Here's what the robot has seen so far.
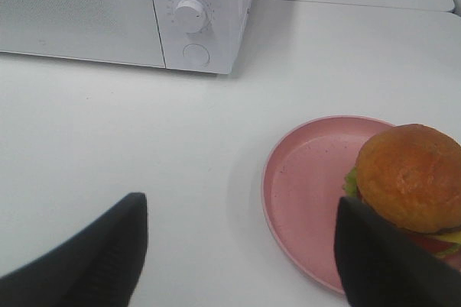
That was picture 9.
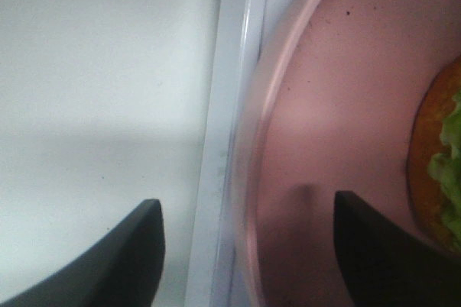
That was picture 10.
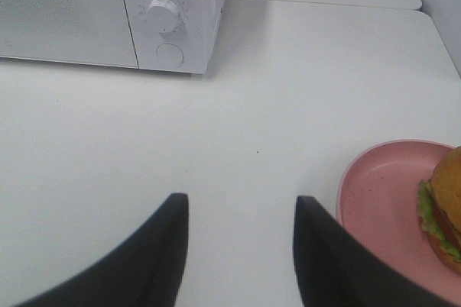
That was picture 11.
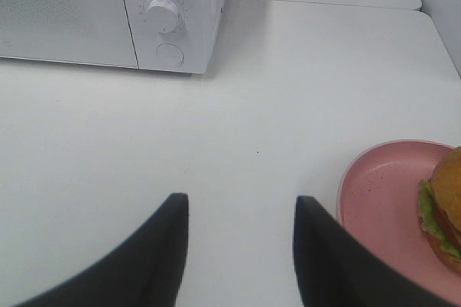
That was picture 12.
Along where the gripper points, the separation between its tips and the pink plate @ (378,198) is 23.7 cm.
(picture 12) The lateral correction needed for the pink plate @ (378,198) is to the right.
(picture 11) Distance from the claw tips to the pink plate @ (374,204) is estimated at 29.7 cm.
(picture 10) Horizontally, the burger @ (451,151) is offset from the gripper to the right.
